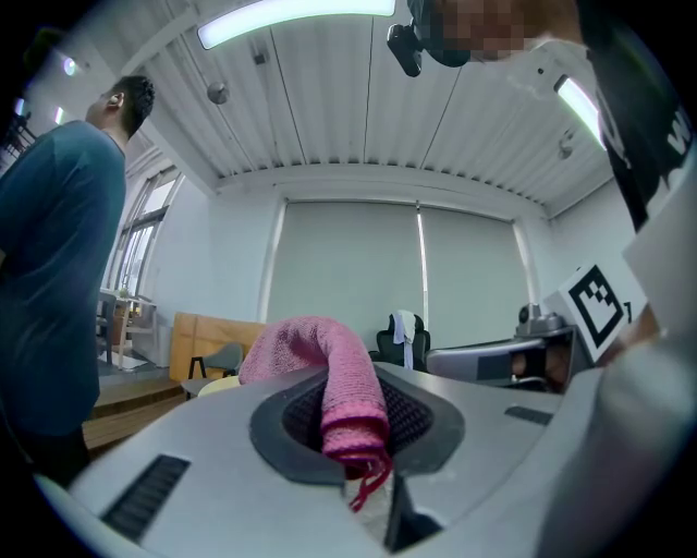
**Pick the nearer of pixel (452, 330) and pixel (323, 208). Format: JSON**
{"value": "pixel (452, 330)"}

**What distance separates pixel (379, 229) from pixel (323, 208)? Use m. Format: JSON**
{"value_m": 0.78}

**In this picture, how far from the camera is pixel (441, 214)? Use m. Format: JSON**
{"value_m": 1.98}

